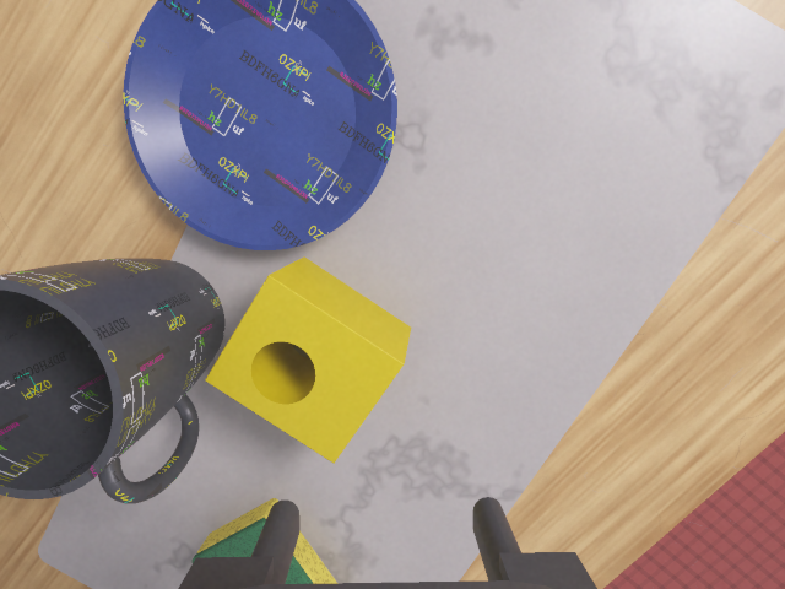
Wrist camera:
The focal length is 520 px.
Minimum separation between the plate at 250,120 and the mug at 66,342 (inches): 1.0
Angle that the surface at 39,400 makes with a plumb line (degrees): 3
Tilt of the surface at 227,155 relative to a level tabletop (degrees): 0
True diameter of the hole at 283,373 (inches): 1.3
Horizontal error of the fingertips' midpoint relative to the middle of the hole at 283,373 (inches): 2.5
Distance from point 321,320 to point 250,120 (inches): 5.3
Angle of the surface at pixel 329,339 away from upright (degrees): 90
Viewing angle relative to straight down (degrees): 13
